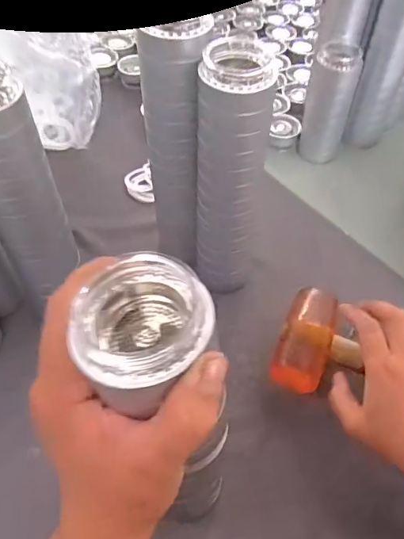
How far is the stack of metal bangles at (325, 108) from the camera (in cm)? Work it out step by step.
Edge pixels: (343, 39), (310, 162)
Real size ≈ 19.2 cm
Size in pixels = √((343 - 310)² + (162 - 39)²) = 127 px
Focal length ≈ 450 px
Depth = focal length × real size / size in pixels = 450 × 19.2 / 127 = 68.0 cm
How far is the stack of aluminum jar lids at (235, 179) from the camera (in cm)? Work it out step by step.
Edge pixels: (238, 37), (235, 290)
Real size ≈ 25.9 cm
Size in pixels = √((238 - 235)² + (290 - 37)²) = 253 px
Depth = focal length × real size / size in pixels = 450 × 25.9 / 253 = 46.1 cm
